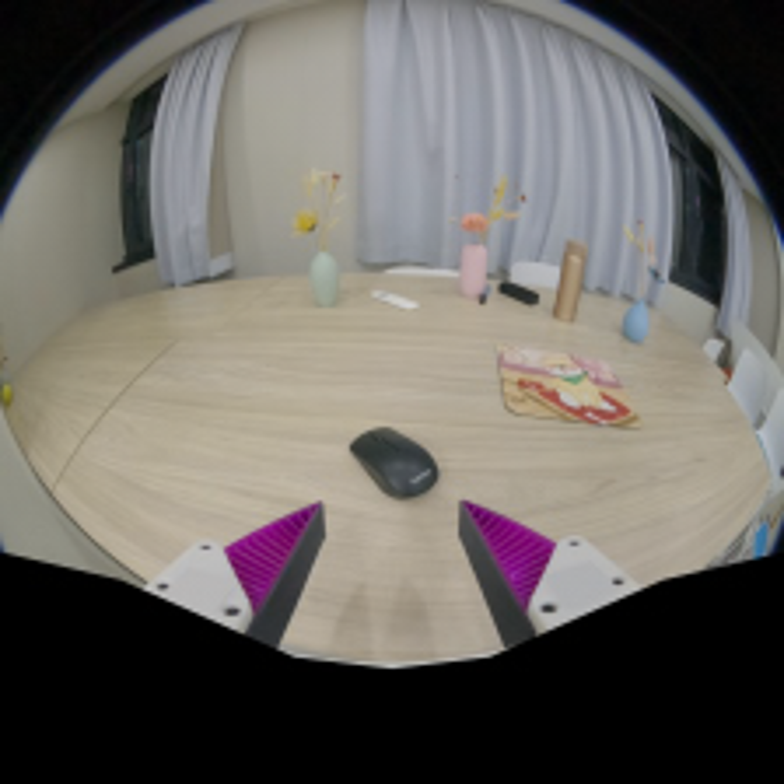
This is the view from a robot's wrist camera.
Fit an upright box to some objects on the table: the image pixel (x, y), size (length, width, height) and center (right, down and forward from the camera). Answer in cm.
- black computer mouse: [393, 460], [8.9, 5.6, 3.2], [0.2, 7.7, 31.8] cm

